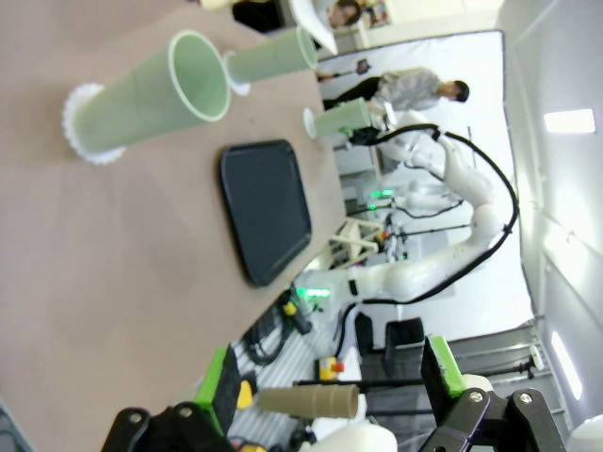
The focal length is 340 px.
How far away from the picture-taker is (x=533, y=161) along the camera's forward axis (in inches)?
130.57

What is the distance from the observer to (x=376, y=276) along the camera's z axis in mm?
1137

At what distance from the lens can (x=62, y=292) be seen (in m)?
0.275

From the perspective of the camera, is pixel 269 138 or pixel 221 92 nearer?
pixel 221 92

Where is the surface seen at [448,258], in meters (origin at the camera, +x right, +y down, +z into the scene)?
(0.462, 0.047, 1.048)

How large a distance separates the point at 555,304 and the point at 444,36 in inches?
122.74

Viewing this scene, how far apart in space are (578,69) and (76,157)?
3.008 meters

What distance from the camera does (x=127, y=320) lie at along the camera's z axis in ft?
1.149

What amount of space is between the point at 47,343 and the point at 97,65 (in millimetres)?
318

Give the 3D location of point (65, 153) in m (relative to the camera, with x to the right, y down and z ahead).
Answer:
(-0.252, -0.094, 0.285)

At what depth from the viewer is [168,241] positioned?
1.416 feet

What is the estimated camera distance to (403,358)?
13.934 ft

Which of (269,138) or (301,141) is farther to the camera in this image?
(301,141)

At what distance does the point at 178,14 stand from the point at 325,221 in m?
0.724

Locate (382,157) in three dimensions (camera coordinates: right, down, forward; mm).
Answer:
(564, -653, 2476)

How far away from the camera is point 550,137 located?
8.820 ft

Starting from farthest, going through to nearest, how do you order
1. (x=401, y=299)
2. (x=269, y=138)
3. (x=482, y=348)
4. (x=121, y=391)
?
(x=482, y=348), (x=401, y=299), (x=269, y=138), (x=121, y=391)

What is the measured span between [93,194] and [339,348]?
4.075 ft

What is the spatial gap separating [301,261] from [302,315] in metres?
0.270

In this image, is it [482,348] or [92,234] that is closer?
[92,234]

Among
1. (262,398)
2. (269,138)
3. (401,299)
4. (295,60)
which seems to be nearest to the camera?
(295,60)

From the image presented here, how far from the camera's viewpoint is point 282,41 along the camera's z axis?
0.544 meters

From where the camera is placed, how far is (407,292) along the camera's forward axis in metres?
1.060
